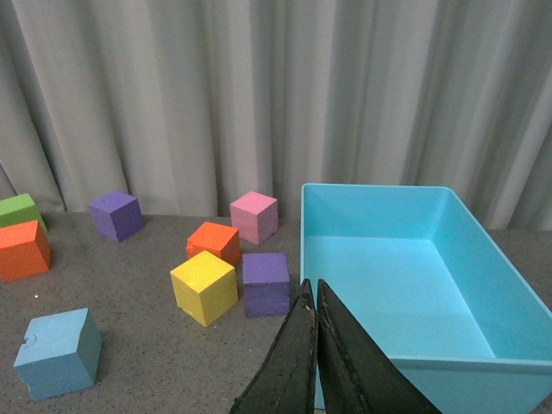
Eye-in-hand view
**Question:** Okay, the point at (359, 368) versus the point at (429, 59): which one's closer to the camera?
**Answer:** The point at (359, 368).

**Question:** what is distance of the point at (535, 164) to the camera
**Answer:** 60.9 cm.

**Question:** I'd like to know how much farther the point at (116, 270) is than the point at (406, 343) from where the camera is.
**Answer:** 12.3 cm.

